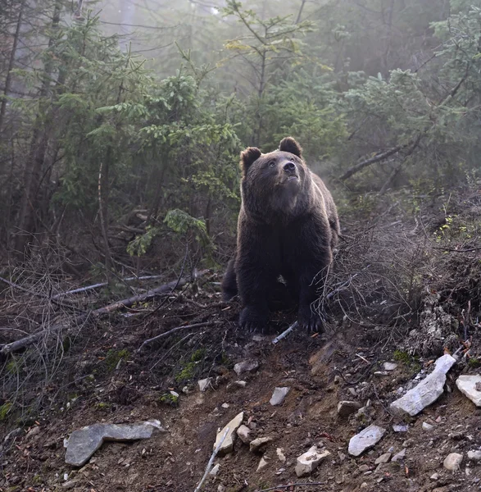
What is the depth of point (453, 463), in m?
3.37
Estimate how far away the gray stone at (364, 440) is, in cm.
394.3
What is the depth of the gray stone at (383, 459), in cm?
370.1
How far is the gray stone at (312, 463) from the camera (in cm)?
394.9
